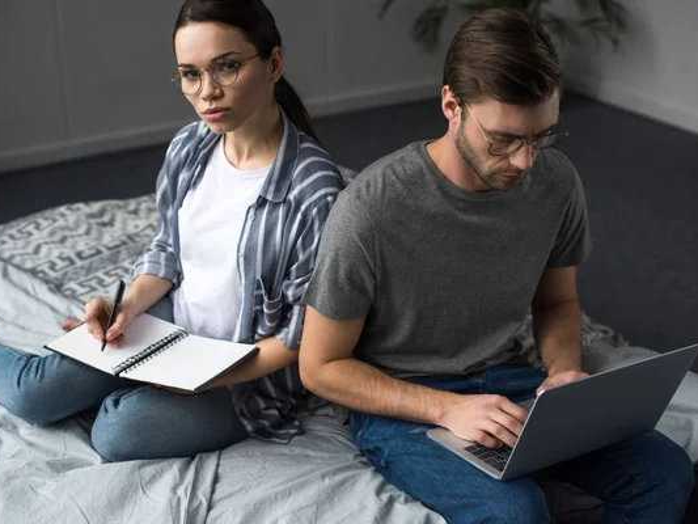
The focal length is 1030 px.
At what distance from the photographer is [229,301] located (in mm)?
1761

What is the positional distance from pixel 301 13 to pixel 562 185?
8.94ft

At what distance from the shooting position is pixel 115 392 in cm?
171

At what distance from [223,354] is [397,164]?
0.42m

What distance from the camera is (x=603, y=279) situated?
3023 millimetres

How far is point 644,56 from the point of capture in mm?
4386

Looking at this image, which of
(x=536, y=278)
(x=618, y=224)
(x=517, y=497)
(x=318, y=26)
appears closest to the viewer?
(x=517, y=497)

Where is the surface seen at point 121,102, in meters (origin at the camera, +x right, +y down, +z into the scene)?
(-0.87, -0.61, 3.90)

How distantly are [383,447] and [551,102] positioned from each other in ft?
1.94

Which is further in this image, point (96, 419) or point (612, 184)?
point (612, 184)

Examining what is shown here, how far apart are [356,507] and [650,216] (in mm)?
2170

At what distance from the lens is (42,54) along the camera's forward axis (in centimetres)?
363

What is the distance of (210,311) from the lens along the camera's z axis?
1784 mm

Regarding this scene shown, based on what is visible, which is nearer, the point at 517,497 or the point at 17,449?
the point at 517,497

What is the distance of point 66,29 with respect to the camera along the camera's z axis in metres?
3.65

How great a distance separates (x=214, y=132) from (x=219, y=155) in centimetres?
4

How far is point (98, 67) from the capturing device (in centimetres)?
378

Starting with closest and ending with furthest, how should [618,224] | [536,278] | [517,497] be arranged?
[517,497], [536,278], [618,224]

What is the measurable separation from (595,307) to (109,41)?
6.66 feet

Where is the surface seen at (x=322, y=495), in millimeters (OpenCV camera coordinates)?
(-41, 367, 1610)

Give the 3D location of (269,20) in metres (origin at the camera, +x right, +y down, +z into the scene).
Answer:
(-0.13, -0.40, 1.70)

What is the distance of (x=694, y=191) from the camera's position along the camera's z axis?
3612 mm

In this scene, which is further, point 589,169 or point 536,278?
point 589,169
